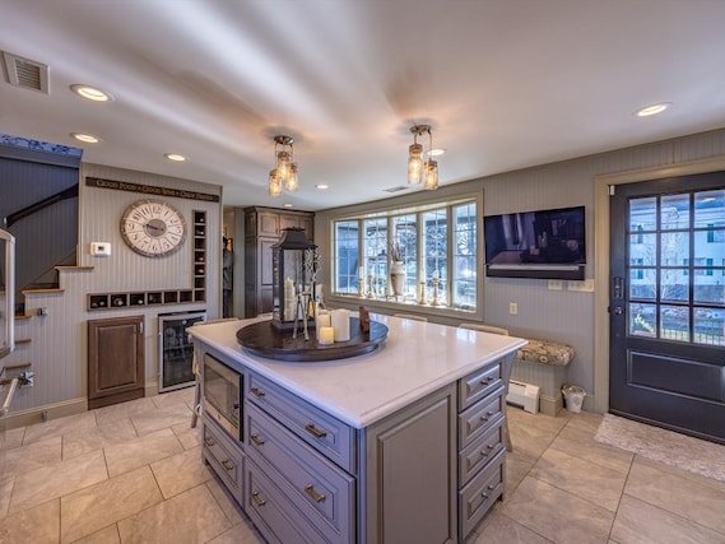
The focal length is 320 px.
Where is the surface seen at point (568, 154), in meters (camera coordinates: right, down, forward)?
(1.83, -1.05, 3.00)

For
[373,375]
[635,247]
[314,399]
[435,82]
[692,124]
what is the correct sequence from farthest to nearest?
[635,247] → [692,124] → [435,82] → [373,375] → [314,399]

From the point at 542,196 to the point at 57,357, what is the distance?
4.91m

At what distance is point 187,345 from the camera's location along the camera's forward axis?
368cm

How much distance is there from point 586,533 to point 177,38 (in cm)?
308

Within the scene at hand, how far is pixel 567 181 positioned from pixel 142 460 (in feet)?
14.1

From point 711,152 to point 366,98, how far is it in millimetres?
2700

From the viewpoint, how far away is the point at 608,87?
1.84m

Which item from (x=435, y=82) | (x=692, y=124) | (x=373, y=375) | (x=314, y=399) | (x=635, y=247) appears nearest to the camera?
(x=314, y=399)

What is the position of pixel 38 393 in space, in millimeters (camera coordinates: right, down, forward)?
(-2925, 1094, 2761)

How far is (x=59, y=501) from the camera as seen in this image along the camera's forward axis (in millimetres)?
1855

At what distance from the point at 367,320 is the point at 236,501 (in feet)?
4.37

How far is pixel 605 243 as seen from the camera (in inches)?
119

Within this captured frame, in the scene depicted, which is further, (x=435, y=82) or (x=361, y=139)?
(x=361, y=139)

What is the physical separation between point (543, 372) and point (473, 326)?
1.04 metres

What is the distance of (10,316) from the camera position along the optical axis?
1.78 metres

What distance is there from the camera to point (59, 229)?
3.33m

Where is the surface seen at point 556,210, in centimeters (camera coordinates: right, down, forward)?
(185, -59, 323)

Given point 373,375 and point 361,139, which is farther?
point 361,139

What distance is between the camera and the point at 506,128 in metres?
2.35

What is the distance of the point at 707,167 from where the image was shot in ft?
8.52

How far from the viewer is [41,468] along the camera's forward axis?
2.14 m

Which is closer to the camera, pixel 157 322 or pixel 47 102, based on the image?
pixel 47 102
